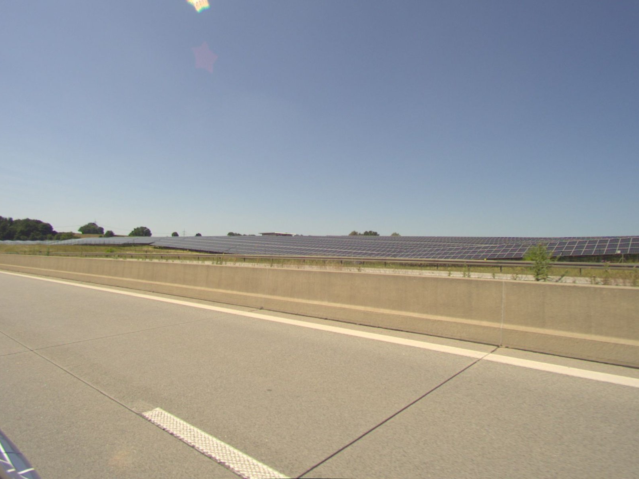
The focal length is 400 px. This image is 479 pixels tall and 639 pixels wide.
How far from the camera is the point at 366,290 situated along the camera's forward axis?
714cm

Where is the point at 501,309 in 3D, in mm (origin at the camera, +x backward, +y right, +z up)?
(-5687, 2566, -962)

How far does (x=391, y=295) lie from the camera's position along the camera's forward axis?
22.3 ft

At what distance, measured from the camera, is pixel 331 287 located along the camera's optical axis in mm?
7640

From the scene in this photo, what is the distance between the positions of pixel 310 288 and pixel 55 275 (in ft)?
49.8

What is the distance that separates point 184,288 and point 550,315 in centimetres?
869

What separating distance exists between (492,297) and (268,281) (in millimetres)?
4714

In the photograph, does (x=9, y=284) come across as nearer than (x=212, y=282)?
No

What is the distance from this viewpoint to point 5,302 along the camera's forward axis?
33.6 ft

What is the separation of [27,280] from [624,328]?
1999 centimetres

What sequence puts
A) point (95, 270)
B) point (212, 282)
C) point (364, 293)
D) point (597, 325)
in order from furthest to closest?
point (95, 270)
point (212, 282)
point (364, 293)
point (597, 325)

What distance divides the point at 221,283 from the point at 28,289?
27.1 ft

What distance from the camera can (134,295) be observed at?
37.8 feet

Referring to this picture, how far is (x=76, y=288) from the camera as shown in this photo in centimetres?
1344

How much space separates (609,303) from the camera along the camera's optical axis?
4937 mm

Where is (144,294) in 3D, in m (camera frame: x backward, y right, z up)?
(-11.74, -5.22, -1.59)

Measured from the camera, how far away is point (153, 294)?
11.5 m

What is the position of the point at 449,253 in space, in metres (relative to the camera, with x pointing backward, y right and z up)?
(-60.48, 19.51, -2.08)

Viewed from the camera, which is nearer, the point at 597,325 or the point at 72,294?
the point at 597,325

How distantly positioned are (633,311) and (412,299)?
2.81 meters

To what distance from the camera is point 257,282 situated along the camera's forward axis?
904cm

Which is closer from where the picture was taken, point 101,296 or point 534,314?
point 534,314

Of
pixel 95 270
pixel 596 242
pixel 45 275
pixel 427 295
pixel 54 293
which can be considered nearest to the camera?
pixel 427 295
